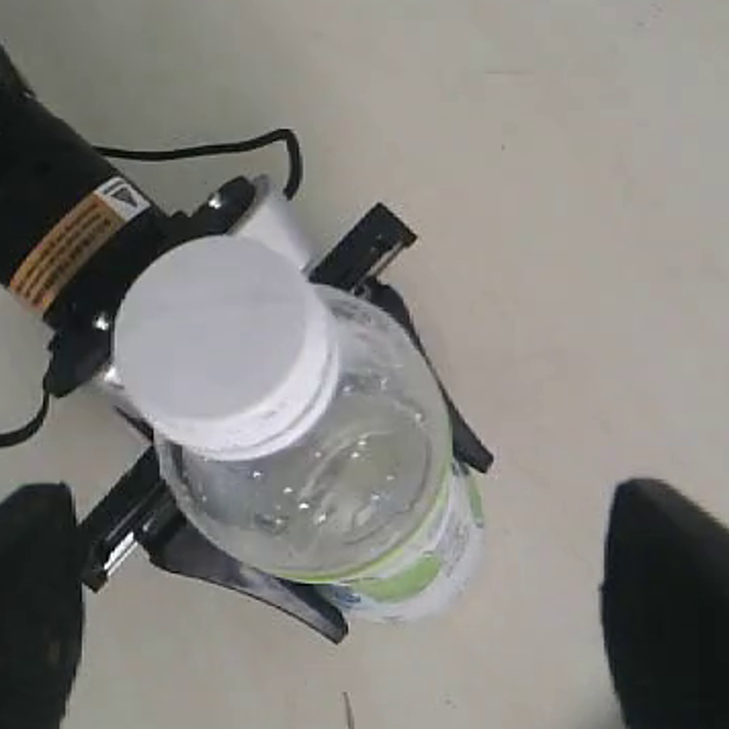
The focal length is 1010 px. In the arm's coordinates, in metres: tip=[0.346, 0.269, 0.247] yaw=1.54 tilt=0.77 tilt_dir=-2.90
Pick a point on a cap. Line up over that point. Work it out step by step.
Cap: at (226, 338)
Where the gripper would land: (510, 640)
Offset right in the image ≈ -0.032 m
Offset up in the image ≈ 0.043 m
Image right, in the arm's axes = (cos(yaw), sin(yaw)) = (cos(1.54), sin(1.54)) = (0.031, 1.000)
Image up, in the arm's axes = (-sin(yaw), cos(yaw)) = (-1.000, 0.031)
Move = offset right × image right + offset up × image up = -0.032 × (0.031, 1.000) + 0.043 × (-1.000, 0.031) = (-0.044, -0.031) m
Goal = tip + move = (0.346, 0.269) + (-0.044, -0.031) = (0.302, 0.238) m
Length of the move = √((-0.044)² + (-0.031)²) = 0.054 m
Already lined up (within 0.02 m)? 0.054 ≥ 0.02, so no
